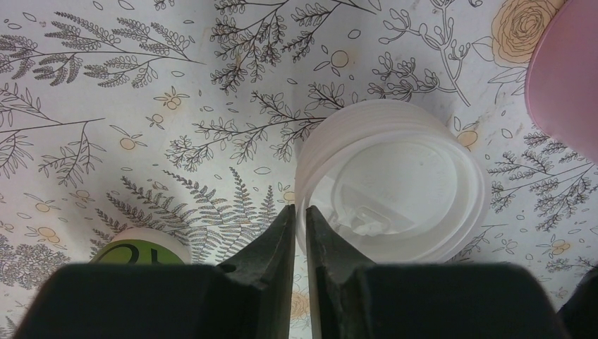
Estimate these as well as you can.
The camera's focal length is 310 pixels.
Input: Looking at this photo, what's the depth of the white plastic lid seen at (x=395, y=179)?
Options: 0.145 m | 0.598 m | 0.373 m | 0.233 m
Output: 0.145 m
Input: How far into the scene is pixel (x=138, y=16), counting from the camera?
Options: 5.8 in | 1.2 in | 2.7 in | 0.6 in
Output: 5.8 in
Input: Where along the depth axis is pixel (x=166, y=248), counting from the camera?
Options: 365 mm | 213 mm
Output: 213 mm
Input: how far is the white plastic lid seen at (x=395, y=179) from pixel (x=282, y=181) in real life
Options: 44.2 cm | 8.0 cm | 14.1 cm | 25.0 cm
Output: 8.0 cm
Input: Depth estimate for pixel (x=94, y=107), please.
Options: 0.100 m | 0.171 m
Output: 0.171 m
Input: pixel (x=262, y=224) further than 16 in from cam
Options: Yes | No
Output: No
